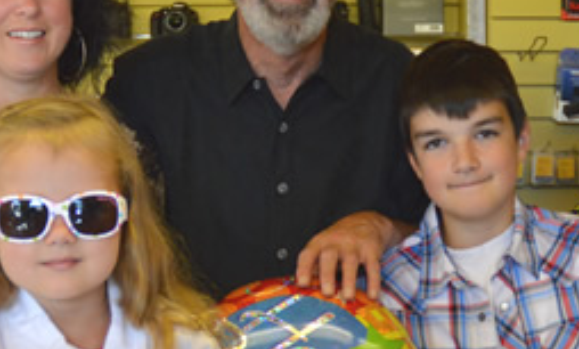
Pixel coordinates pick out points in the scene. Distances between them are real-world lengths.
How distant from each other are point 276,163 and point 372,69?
13.1 inches

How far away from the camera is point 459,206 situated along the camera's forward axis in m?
1.86

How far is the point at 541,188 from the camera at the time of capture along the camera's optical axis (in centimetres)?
421

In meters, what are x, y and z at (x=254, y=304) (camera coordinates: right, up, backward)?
(-0.06, -0.20, -1.65)

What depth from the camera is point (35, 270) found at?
4.62 ft

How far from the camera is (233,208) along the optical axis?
2464mm

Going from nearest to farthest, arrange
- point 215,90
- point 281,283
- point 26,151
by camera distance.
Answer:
point 26,151
point 281,283
point 215,90

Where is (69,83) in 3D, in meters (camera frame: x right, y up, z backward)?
(-0.48, 0.20, -2.29)

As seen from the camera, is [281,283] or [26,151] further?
[281,283]

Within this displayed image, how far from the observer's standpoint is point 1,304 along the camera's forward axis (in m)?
1.45

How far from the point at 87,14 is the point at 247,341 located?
93 cm

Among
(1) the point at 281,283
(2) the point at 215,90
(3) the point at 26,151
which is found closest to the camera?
(3) the point at 26,151

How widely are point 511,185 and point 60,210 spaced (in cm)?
86

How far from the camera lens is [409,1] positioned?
433cm

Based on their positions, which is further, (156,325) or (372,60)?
(372,60)

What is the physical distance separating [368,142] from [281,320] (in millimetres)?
985

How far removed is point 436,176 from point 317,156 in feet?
2.08

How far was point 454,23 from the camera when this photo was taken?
456cm

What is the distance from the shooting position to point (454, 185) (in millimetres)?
1868

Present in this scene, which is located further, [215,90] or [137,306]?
[215,90]

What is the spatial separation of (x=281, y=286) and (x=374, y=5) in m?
2.80

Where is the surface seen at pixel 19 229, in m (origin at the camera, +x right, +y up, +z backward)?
(-0.36, -0.07, -1.39)

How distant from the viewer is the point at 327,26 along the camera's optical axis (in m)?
2.65
